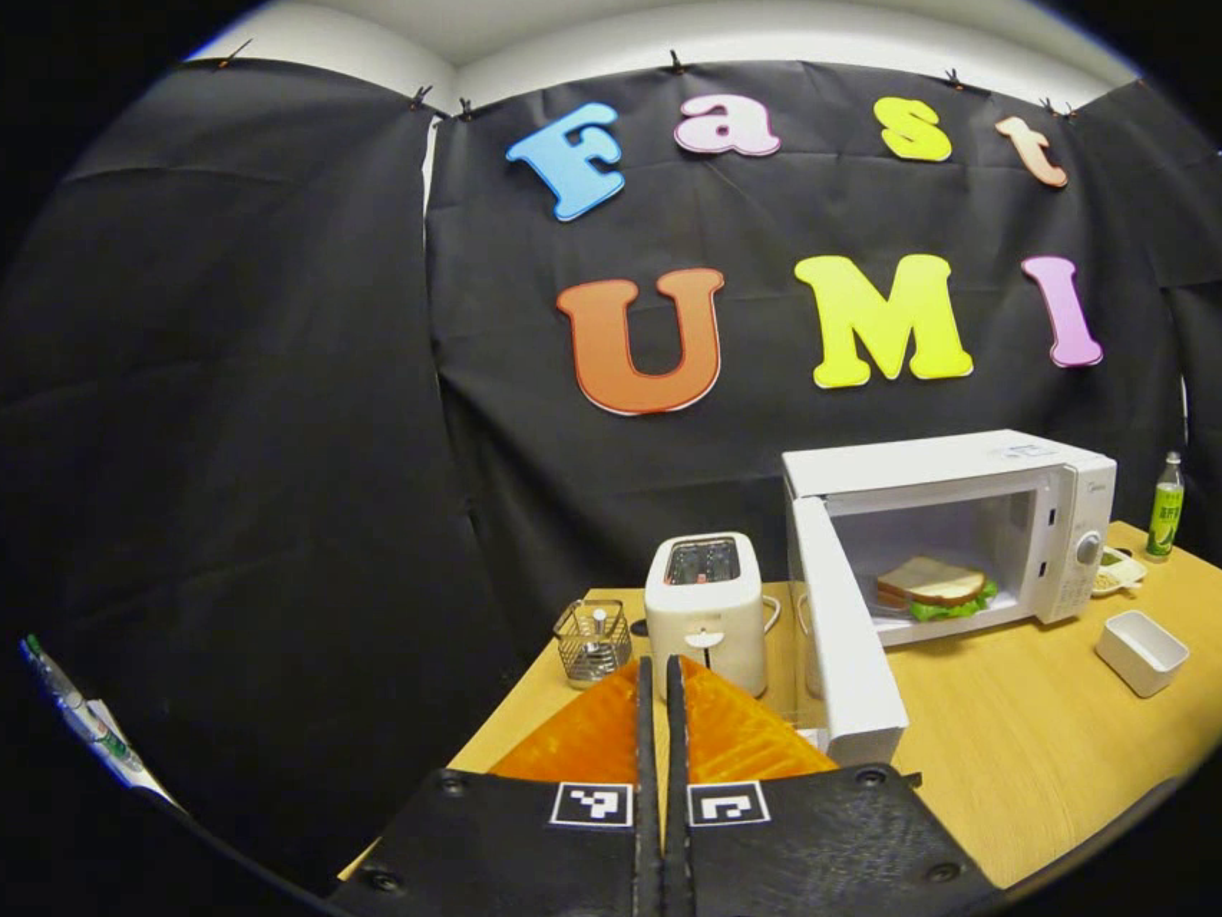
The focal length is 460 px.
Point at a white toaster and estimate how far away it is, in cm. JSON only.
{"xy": [706, 609], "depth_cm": 41.0}
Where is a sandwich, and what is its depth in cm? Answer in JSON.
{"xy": [932, 586], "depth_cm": 47.0}
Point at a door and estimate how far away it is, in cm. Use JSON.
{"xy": [846, 630], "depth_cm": 20.1}
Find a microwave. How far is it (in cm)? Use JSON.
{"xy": [973, 494], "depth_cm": 41.0}
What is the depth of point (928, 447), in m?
0.587
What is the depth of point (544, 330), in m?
0.800
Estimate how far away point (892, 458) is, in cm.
54.4
